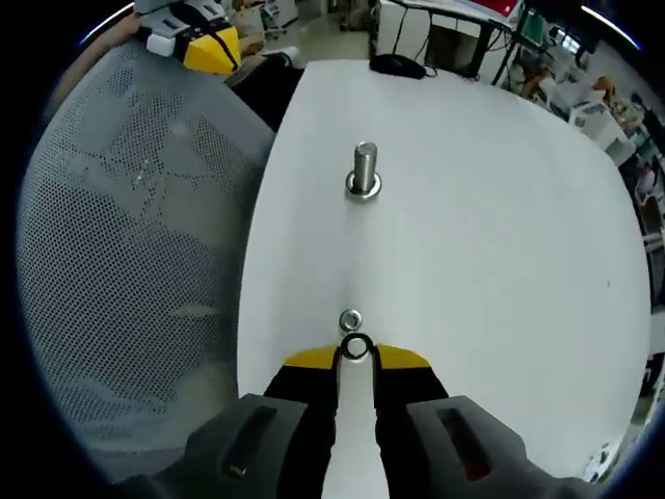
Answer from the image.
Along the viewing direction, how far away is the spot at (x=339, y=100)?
The camera is 11.6 inches from the spot at (x=339, y=100).
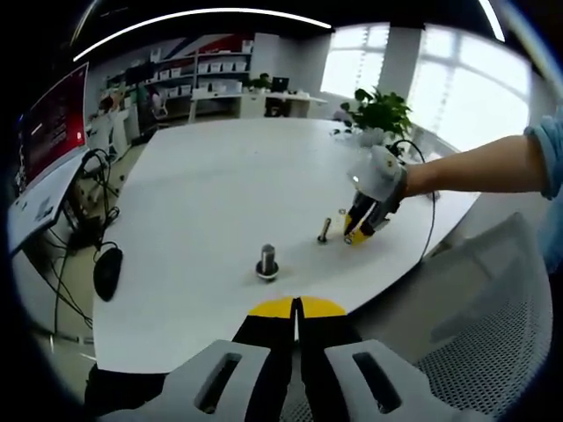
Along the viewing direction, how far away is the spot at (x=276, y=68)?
The camera is 158.7 inches from the spot at (x=276, y=68).
